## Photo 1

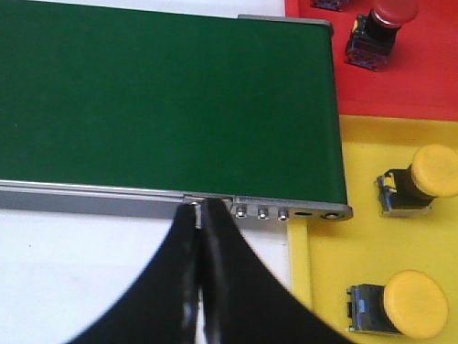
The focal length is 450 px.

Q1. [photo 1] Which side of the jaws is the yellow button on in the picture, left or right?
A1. Right.

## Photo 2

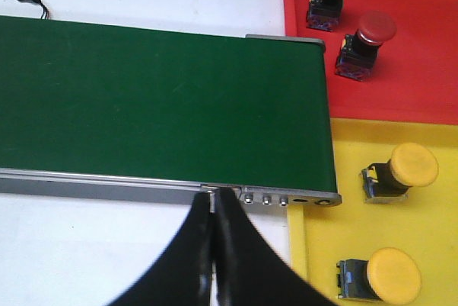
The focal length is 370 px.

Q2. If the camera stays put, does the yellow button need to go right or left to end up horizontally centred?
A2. Left.

